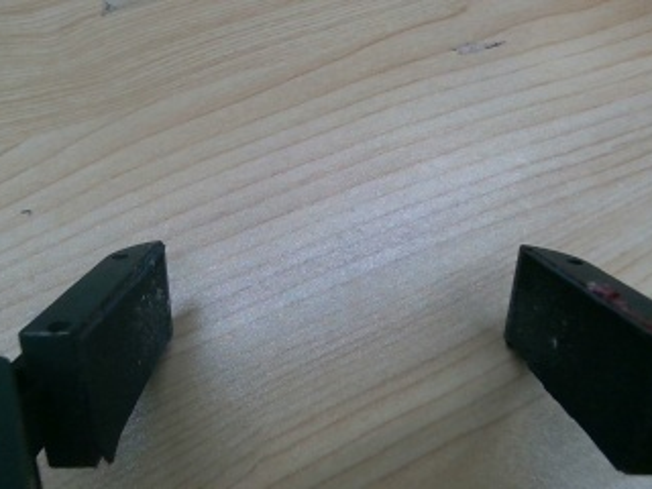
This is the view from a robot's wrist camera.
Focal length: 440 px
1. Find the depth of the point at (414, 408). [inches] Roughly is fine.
4 in
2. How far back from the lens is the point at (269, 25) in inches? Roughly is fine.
6 in
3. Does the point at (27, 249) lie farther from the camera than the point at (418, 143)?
No
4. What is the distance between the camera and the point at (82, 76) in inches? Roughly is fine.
5 in
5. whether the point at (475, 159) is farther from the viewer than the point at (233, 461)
Yes
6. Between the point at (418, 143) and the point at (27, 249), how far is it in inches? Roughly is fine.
4 in
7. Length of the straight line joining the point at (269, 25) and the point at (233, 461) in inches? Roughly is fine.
5 in
